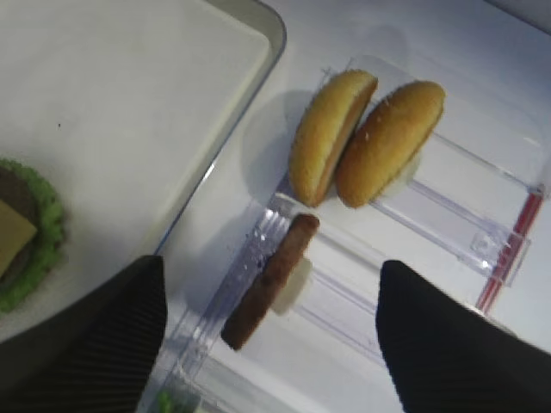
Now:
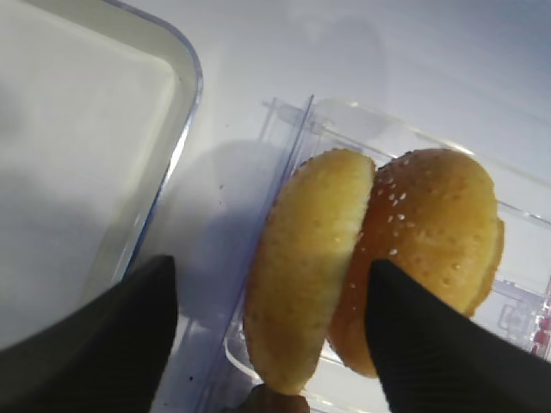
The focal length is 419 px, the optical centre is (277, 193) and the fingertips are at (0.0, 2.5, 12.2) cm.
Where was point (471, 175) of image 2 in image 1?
[431, 85]
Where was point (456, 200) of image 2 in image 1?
[418, 93]
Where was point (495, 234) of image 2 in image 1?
[436, 112]
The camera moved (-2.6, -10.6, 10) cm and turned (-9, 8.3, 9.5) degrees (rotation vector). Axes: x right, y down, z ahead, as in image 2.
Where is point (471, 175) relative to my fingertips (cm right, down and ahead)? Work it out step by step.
Match in image 1: (431, 85)
Lens distortion: small
Without the rotation = (431, 85) rotated by (9, -8.3, -9.5) degrees = (347, -3)
Disparity in y = -3 - 175 = -178 px
Pixels from centre = -3 - 193 = -196 px
Depth = (focal length × move down - pixels from centre × move ahead) / disparity = (419 × (-10.6) - (-196) × 10) / (-178) = (-4441.4 - (-1960)) / (-178) = -2481.4 / (-178) = 13.9 cm
Right of the camera = (x - centre x) × depth / focal length = (471 - 277) × 13.9 / 419 = 6.4 cm
Down from the camera = (y - centre y) × depth / focal length = (175 - 193) × 13.9 / 419 = -0.6 cm
From the fingertips = (right, down, depth) - fingertips = (6.4, -0.6, 13.9) - (0.0, 2.5, 12.2) = (6.4, -3.1, 1.7) cm
Is that point where the fingertips would close? no
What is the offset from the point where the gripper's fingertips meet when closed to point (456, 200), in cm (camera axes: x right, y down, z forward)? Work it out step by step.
Match in image 1: (418, 93)
Lens distortion: small
Without the rotation = (418, 93) rotated by (9, -8.3, -9.5) degrees = (335, 7)
Disparity in y = 7 - 200 = -193 px
Pixels from centre = 7 - 193 = -186 px
Depth = (focal length × move down - pixels from centre × move ahead) / disparity = (419 × (-10.6) - (-186) × 10) / (-193) = (-4441.4 - (-1860)) / (-193) = -2581.4 / (-193) = 13.4 cm
Right of the camera = (x - centre x) × depth / focal length = (456 - 277) × 13.4 / 419 = 5.7 cm
Down from the camera = (y - centre y) × depth / focal length = (200 - 193) × 13.4 / 419 = 0.2 cm
From the fingertips = (right, down, depth) - fingertips = (5.7, 0.2, 13.4) - (0.0, 2.5, 12.2) = (5.7, -2.3, 1.2) cm
Is that point where the fingertips would close? no
